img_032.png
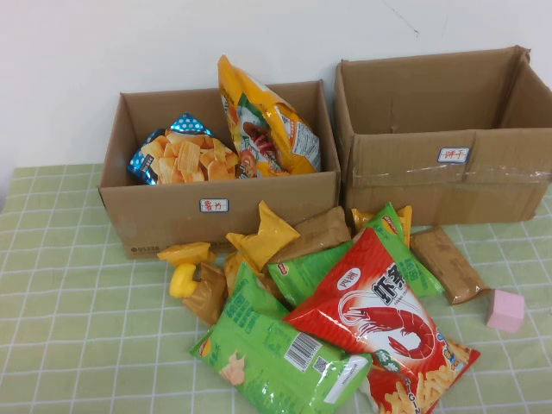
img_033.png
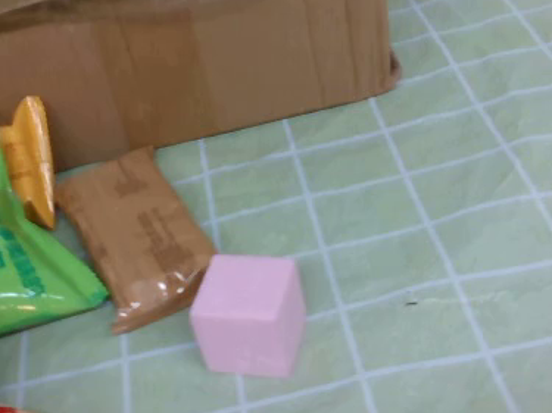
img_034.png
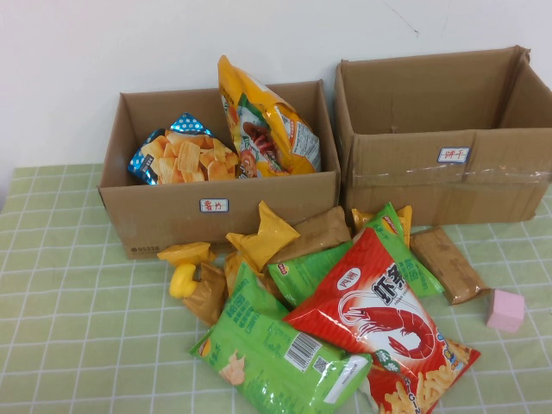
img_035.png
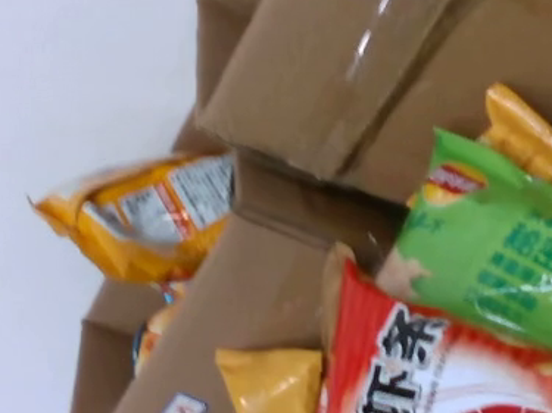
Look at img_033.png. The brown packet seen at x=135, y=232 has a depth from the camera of 17.2 inches.
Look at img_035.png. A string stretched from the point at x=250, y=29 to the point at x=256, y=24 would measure 0.2 inches.
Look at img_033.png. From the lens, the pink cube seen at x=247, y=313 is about 14.0 inches away.
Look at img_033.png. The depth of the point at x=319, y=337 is 15.2 inches.
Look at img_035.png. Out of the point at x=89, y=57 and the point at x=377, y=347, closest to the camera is the point at x=377, y=347.
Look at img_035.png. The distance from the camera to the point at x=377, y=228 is 21.8 inches.
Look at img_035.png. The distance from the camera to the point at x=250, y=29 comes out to 18.3 inches.
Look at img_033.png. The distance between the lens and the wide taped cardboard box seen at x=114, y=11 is 18.0 inches.
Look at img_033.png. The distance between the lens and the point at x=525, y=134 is 18.5 inches.
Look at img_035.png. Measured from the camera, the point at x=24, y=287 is 30.5 inches away.
